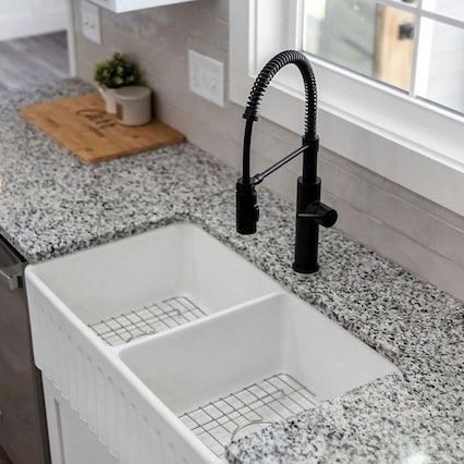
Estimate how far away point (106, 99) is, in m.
2.594
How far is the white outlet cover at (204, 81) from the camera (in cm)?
230.9
